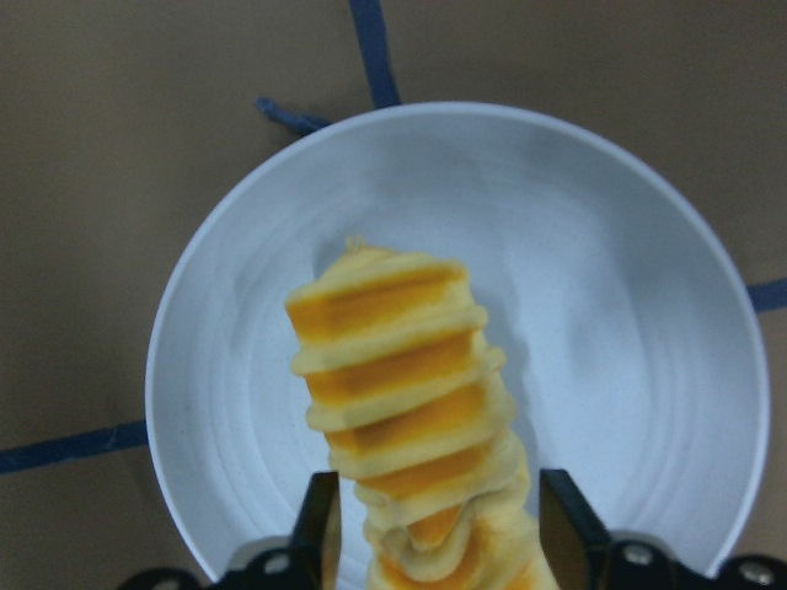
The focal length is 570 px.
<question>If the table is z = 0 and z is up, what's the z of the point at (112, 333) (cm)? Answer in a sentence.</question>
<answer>The point at (112, 333) is 0.0 cm above the table.</answer>
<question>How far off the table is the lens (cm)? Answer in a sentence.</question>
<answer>The lens's height over the table is 21.1 cm.</answer>
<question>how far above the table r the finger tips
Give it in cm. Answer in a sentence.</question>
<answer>The tool tip's height over the table is 6.2 cm.</answer>
